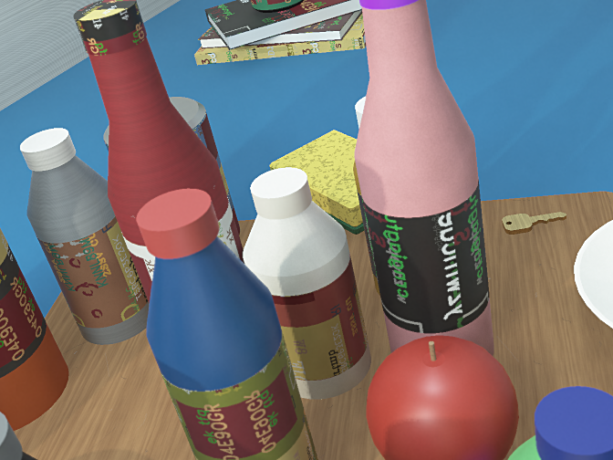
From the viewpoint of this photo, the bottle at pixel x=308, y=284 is forty-two centimetres away.
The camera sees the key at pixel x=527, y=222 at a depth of fifty-six centimetres.
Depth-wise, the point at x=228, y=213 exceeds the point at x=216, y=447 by eight centimetres.
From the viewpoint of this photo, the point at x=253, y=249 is forty-three centimetres away.
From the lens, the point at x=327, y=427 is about forty-five centimetres away.
